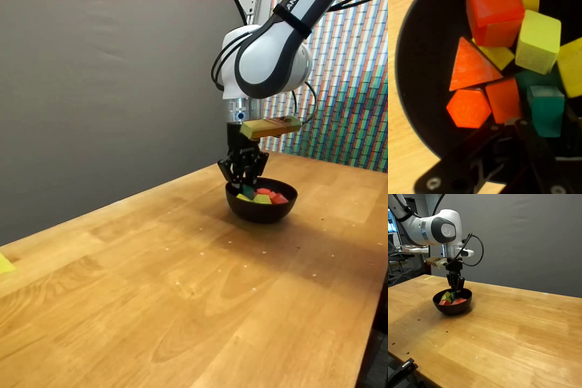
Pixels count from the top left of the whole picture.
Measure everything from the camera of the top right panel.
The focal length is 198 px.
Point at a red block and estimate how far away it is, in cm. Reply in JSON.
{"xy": [504, 100], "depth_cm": 17.0}
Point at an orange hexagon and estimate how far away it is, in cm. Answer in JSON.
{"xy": [469, 109], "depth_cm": 17.3}
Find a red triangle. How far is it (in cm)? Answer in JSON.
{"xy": [473, 66], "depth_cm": 16.1}
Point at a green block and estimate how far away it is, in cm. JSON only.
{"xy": [548, 114], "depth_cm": 14.5}
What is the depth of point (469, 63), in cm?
16.0
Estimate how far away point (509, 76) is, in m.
0.17
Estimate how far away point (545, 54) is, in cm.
14.1
